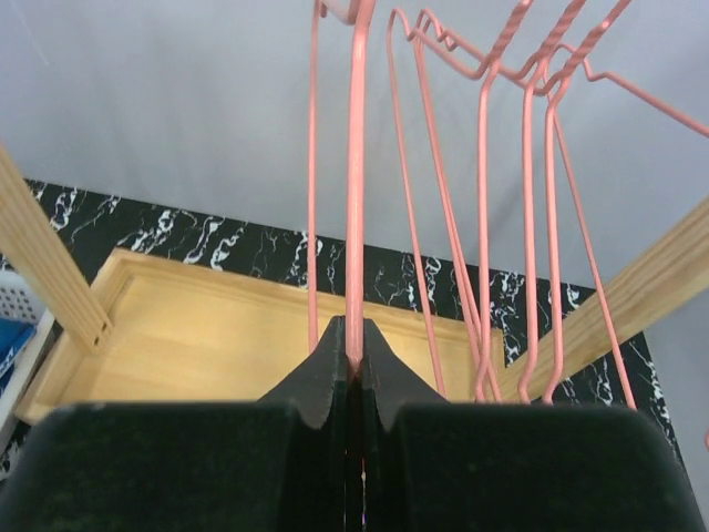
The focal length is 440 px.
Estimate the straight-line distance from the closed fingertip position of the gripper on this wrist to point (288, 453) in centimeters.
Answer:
11.3

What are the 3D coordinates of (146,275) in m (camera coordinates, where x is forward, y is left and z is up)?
(0.624, 0.306, -0.007)

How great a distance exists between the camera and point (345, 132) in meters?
0.562

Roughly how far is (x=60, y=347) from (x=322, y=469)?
22.68 inches

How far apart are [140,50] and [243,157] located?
177 mm

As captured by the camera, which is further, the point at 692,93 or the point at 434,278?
the point at 434,278

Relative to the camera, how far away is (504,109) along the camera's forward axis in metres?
0.508

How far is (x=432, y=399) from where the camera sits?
7.9cm

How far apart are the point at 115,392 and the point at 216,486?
60.4 cm

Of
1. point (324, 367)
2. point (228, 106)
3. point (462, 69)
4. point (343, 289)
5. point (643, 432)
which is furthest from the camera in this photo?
point (343, 289)

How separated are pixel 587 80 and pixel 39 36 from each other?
2.052ft

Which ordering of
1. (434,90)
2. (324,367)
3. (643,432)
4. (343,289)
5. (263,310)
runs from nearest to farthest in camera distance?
(643,432)
(324,367)
(434,90)
(263,310)
(343,289)

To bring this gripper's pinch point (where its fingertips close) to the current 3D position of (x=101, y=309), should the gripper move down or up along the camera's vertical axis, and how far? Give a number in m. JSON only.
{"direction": "down", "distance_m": 0.030}

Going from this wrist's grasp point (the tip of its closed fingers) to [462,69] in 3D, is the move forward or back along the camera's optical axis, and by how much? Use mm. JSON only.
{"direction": "forward", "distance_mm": 306}

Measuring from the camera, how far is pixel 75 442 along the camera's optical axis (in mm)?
32

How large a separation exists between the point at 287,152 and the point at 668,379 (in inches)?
27.21

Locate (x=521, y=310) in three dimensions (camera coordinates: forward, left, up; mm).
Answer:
(725, -272, -67)

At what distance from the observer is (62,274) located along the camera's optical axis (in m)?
0.446

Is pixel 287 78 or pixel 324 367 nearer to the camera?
pixel 324 367

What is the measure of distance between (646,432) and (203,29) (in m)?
0.554

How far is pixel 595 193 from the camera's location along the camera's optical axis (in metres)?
0.601

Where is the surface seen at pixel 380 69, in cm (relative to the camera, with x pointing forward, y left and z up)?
(48.5, -2.4, 22.6)

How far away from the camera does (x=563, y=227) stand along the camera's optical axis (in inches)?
26.21

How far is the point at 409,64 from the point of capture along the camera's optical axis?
0.476 meters

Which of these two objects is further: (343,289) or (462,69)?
(343,289)

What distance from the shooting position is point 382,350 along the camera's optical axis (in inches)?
4.31

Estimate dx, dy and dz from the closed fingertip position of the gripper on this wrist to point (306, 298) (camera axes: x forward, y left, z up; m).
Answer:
(0.472, 0.073, -0.021)
